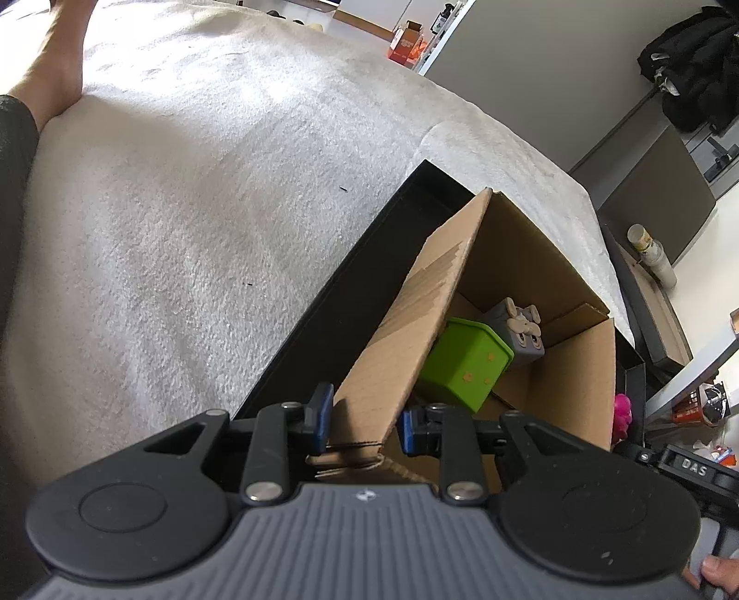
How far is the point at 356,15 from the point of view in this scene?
77.53 inches

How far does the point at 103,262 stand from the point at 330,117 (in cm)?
28.7

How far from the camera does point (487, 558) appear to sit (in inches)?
1.69

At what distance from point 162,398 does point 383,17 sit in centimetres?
287.1

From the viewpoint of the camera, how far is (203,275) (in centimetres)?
20.9

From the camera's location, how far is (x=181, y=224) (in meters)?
0.217

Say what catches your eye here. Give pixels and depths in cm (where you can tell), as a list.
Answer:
- green cube (467, 364)
- white fuzzy blanket (184, 207): 22.4 cm
- grey rabbit cube (522, 333): 21.3 cm
- cardboard box (393, 333)

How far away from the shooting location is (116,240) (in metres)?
0.189

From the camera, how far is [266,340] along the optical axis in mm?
205

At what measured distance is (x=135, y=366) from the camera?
0.164 m

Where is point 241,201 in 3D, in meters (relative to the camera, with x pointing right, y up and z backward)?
(-0.097, 0.084, -0.248)

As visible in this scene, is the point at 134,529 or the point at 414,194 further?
the point at 414,194

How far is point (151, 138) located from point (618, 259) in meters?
0.736

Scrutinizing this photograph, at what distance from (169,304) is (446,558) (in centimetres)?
20.4

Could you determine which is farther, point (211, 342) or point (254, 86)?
point (254, 86)

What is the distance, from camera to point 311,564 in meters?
0.043

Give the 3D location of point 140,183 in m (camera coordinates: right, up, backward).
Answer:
(-0.178, 0.099, -0.216)

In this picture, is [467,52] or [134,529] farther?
[467,52]
